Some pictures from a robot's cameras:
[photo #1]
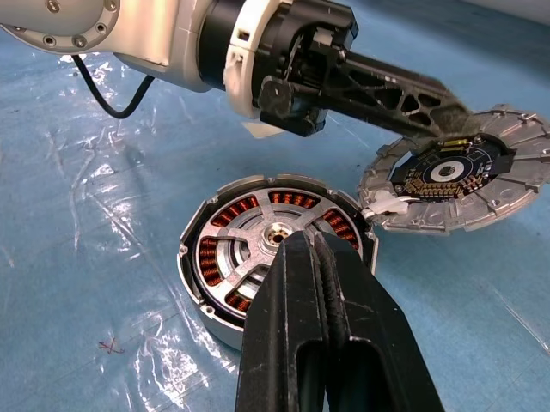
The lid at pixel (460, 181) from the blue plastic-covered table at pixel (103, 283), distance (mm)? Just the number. 187
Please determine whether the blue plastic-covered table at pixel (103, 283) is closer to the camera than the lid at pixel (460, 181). nope
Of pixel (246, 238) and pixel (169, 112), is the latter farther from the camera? yep
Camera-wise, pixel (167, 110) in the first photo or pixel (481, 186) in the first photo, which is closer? pixel (481, 186) in the first photo
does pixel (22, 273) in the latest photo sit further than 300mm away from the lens nope
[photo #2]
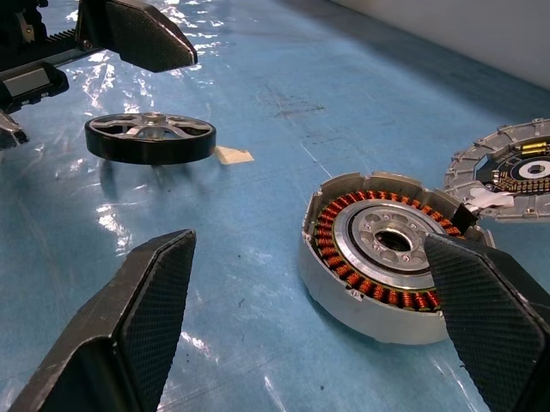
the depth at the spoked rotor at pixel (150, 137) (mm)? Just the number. 203
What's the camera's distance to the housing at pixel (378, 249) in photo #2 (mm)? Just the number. 151
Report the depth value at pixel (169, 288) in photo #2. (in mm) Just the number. 80
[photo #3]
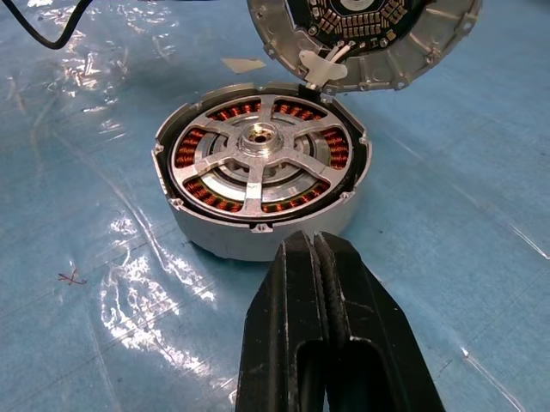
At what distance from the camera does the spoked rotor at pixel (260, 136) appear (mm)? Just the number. 153
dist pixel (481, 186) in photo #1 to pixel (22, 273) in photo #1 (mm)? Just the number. 236
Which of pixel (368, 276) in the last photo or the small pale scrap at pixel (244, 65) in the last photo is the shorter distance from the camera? pixel (368, 276) in the last photo
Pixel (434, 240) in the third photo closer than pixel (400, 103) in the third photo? yep
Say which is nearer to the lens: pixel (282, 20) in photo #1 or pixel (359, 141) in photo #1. pixel (282, 20) in photo #1
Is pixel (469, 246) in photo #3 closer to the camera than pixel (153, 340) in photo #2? nope
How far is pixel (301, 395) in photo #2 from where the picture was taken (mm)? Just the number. 131
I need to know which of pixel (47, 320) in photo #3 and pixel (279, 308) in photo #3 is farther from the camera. pixel (47, 320) in photo #3
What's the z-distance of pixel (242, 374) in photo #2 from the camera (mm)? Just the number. 135
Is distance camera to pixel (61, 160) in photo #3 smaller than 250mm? yep
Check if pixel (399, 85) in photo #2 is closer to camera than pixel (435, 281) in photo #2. nope
